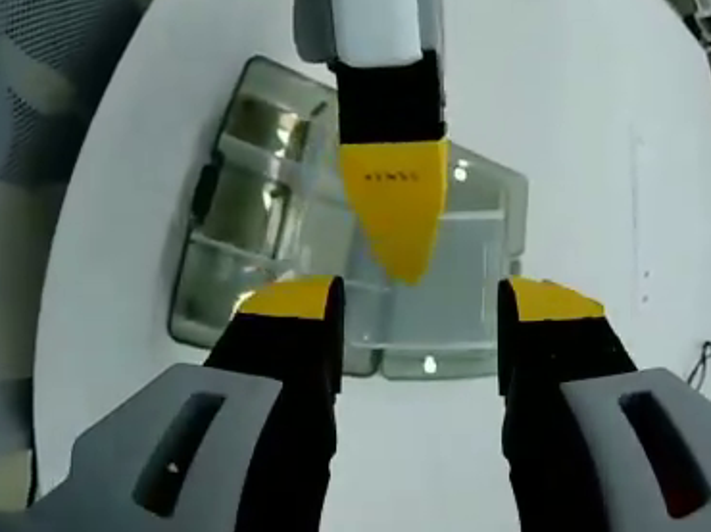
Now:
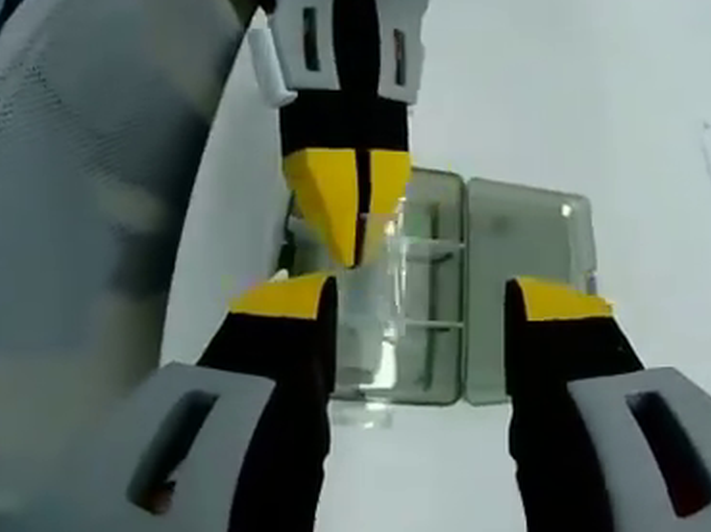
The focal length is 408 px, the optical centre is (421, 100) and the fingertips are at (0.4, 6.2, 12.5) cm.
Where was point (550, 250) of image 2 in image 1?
[481, 224]
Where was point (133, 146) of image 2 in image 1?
[52, 12]
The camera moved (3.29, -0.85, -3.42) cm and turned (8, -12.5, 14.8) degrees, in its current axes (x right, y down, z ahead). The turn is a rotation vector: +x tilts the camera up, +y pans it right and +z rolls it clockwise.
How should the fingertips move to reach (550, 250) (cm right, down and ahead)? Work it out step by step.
Same point in image 1: (481, 224)
Lens distortion: too large to triangulate
Depth ≈ 29.5 cm
Right of the camera ≈ 10.2 cm
Down from the camera ≈ 11.9 cm
Offset = (right, down, depth) - fingertips = (10.2, 11.9, 29.5) - (0.4, 6.2, 12.5) = (9.8, 5.7, 17.0) cm
Is that point where the fingertips would close? no
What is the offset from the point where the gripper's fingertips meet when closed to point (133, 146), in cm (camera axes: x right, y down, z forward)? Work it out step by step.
Same point in image 1: (52, 12)
Lens distortion: too large to triangulate
Depth ≈ 25.1 cm
Right of the camera ≈ -21.7 cm
Down from the camera ≈ 3.5 cm
Offset = (right, down, depth) - fingertips = (-21.7, 3.5, 25.1) - (0.4, 6.2, 12.5) = (-22.1, -2.7, 12.6) cm
Is that point where the fingertips would close? no
